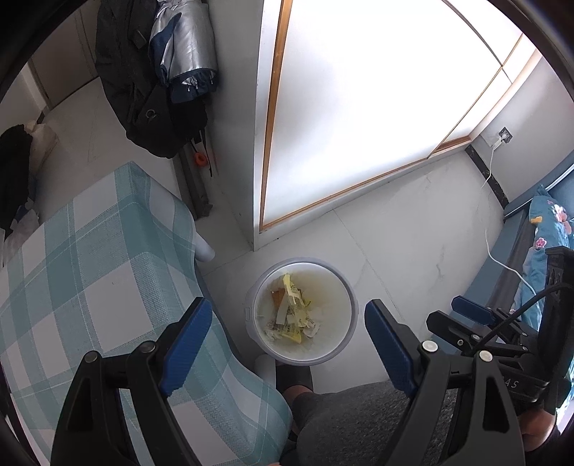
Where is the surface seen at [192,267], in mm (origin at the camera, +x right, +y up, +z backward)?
(-167, -41, -365)

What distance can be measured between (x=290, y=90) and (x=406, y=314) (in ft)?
2.346

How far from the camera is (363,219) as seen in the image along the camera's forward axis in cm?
73.0

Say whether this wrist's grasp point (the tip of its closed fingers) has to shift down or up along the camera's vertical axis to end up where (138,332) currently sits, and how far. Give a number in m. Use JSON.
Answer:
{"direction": "down", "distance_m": 0.050}

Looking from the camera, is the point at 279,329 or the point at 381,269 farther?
the point at 381,269

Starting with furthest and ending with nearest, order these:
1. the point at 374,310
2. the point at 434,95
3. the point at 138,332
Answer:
the point at 434,95 > the point at 138,332 > the point at 374,310

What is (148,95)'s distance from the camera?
0.230 m

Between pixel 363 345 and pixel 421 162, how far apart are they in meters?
0.735

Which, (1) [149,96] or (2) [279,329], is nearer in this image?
(1) [149,96]

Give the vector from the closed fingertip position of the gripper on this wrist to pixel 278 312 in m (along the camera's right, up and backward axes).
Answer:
(-0.020, -0.137, -0.414)

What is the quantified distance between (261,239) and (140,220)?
0.393 m

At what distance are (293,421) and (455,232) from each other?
3.151 feet

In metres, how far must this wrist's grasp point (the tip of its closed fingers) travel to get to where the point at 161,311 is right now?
0.129

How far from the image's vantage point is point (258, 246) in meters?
0.622

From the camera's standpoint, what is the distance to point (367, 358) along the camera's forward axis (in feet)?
1.901

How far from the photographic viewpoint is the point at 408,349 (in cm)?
6.7

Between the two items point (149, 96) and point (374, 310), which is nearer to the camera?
point (374, 310)

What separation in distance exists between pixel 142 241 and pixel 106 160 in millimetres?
906

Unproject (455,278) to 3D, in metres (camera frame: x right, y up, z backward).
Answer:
(0.689, -0.140, -0.706)

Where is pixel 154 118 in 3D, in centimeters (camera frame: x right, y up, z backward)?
(-20.4, 19.3, -25.4)

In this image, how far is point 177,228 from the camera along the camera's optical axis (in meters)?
0.335

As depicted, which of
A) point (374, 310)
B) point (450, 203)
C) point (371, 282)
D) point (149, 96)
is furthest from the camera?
point (450, 203)

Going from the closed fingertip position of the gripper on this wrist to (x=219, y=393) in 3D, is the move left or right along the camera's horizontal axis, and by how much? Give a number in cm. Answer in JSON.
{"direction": "left", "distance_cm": 6.6}

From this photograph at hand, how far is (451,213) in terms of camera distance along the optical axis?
814mm

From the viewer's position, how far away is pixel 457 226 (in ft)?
2.605

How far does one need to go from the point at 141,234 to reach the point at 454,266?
1004mm

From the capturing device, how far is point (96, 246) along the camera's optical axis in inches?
7.27
